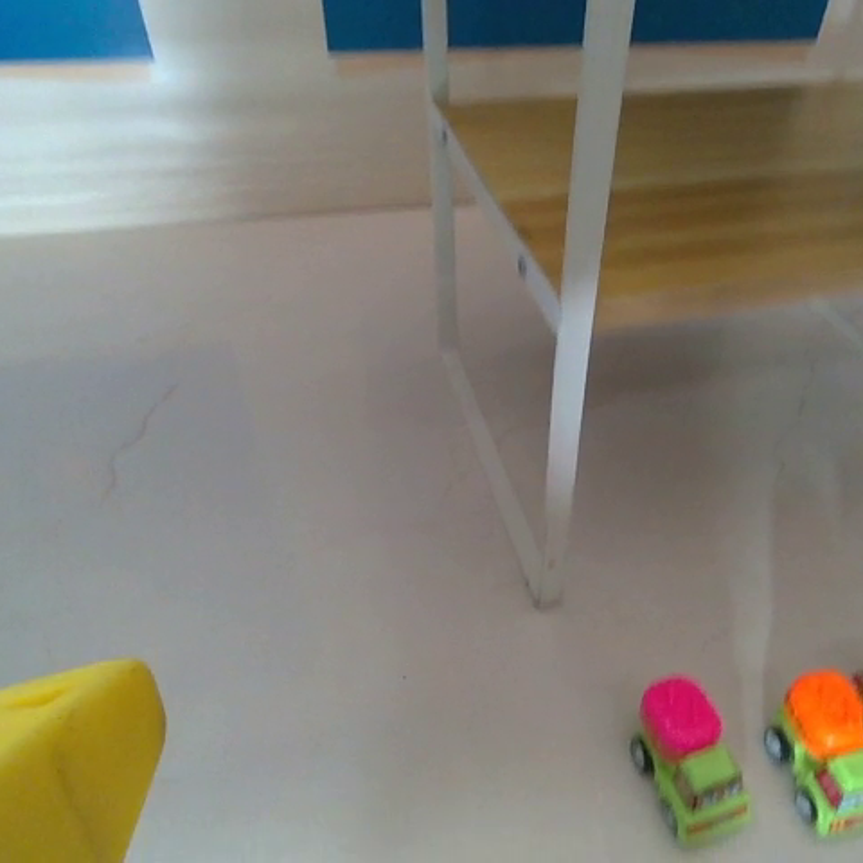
**Question:** Which direction, right or left, gets the orange-topped truck at [827, 752] over to the pink-topped truck at [689, 761]?
**Answer:** Left

**Question:** Based on the image, should the gripper go left or right to retreat from the white shelf leg at [581, 270]?
**Answer:** Left

**Question:** Which vertical direction in the image should the gripper move in to avoid contact with the white shelf leg at [581, 270]?
**Answer:** Down

**Question:** Relative to the white shelf leg at [581, 270], is the orange-topped truck at [827, 752] up or down in the image?
**Answer:** Down

**Question:** To reach the white shelf leg at [581, 270] in this image, which way should the pink-topped truck at [689, 761] go vertically?
**Answer:** Up

